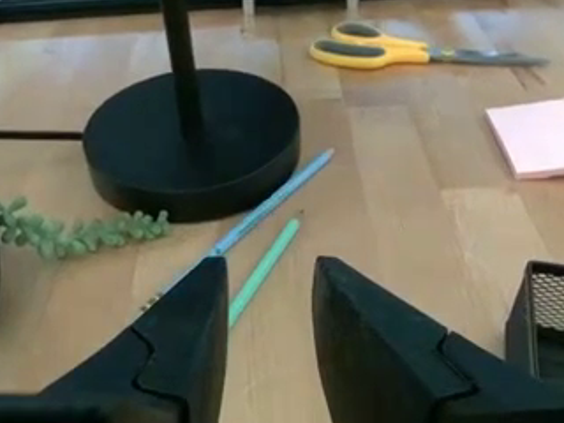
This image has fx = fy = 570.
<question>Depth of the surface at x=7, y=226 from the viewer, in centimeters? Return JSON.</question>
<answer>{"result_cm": 31}</answer>
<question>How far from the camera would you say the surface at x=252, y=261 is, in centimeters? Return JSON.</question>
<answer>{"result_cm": 33}</answer>
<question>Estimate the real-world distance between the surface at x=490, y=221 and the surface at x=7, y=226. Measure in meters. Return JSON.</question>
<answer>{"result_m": 0.28}</answer>
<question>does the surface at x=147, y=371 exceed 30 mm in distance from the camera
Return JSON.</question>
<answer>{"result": true}</answer>
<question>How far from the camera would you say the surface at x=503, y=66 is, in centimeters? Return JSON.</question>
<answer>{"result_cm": 49}</answer>
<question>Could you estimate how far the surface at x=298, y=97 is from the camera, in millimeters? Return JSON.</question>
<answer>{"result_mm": 463}</answer>
